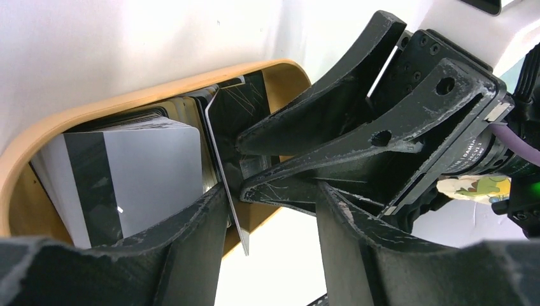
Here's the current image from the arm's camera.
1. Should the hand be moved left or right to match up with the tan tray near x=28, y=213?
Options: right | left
left
